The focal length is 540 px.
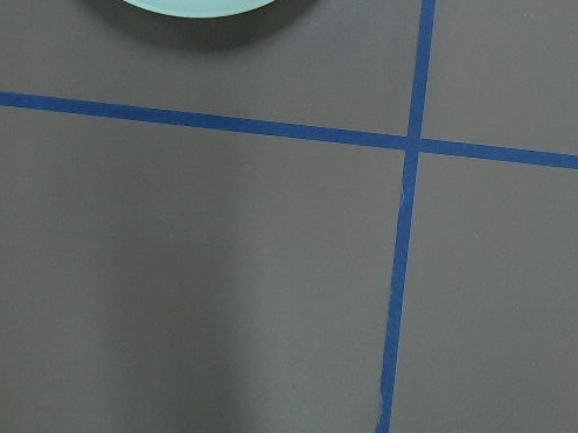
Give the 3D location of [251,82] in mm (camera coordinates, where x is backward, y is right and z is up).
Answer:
(-390, -27, 98)

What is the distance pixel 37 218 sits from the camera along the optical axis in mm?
396

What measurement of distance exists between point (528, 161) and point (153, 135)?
0.913ft

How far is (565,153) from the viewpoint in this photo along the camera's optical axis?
1.300 ft

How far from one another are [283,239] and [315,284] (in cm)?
4.1

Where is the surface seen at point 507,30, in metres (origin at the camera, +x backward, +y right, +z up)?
(-0.389, 0.162, 0.138)

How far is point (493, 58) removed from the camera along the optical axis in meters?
0.391

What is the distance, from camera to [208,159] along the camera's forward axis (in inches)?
15.51

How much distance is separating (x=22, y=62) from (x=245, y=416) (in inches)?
11.99

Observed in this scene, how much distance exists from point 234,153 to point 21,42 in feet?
0.561

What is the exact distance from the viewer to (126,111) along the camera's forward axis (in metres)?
0.390

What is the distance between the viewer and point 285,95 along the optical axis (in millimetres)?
391

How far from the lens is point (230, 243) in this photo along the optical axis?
1.308ft

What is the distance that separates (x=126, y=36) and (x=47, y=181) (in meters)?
0.119

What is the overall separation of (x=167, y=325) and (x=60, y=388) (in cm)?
9.1

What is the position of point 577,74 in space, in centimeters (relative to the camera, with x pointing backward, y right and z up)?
(-39.2, 21.6, 10.7)

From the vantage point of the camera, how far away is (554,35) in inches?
15.34

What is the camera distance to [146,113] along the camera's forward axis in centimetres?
39.0
